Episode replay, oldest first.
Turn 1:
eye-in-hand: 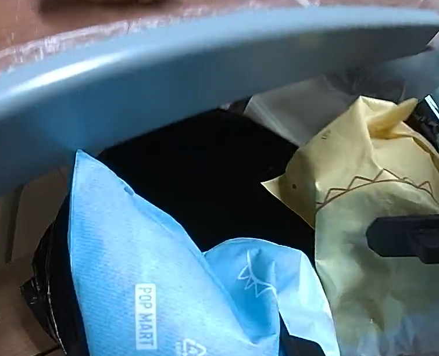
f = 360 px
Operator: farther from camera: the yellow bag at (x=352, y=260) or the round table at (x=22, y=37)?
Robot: the yellow bag
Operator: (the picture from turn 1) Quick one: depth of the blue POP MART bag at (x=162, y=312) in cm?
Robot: 7.8 cm
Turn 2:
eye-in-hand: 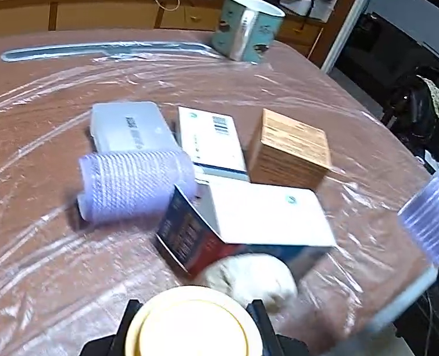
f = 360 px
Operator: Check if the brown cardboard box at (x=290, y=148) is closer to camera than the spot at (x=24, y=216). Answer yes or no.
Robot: no
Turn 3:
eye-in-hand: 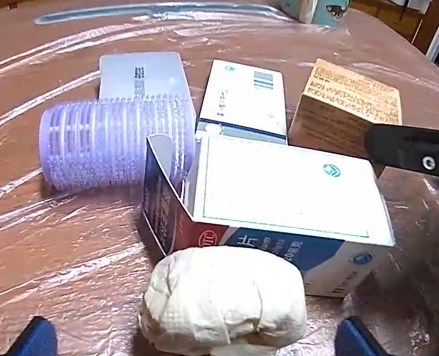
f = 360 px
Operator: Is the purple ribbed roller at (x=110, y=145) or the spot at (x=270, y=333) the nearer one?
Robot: the spot at (x=270, y=333)
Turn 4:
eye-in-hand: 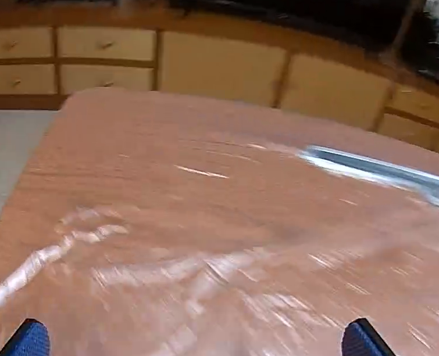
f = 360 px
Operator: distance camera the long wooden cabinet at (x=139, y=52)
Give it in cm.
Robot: 151.3 cm
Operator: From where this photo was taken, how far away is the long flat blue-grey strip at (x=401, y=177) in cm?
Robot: 30.7 cm
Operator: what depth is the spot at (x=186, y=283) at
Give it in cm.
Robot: 18.7 cm
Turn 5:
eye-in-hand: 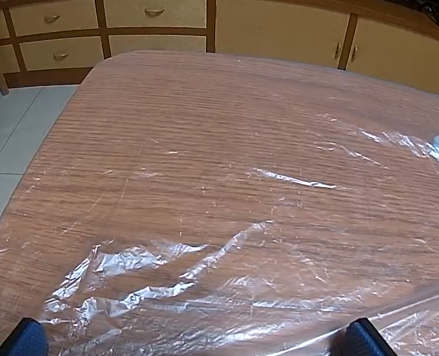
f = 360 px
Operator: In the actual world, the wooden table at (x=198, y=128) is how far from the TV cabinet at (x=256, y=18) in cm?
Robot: 136.9 cm
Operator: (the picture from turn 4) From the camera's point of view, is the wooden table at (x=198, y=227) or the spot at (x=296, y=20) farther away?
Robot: the spot at (x=296, y=20)
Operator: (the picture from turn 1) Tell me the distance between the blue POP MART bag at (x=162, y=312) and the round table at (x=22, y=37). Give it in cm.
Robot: 10.5 cm
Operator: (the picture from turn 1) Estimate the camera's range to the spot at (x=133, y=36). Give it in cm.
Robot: 9.1 cm
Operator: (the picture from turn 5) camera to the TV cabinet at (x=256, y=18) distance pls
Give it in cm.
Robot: 138.0 cm
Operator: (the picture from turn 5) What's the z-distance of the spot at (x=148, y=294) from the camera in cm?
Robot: 12.0 cm
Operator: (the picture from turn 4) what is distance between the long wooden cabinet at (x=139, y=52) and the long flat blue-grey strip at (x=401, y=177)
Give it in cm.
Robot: 142.8 cm
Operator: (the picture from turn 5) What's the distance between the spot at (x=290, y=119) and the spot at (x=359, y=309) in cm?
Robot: 10.9 cm
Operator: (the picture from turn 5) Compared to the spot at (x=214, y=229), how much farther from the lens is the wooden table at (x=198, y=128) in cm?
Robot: 4.2 cm
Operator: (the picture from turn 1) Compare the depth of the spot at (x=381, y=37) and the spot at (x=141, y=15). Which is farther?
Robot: the spot at (x=381, y=37)
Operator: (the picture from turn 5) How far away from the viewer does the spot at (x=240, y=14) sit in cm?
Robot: 137.6 cm
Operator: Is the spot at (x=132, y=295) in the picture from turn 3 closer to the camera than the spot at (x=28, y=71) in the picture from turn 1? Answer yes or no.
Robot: no
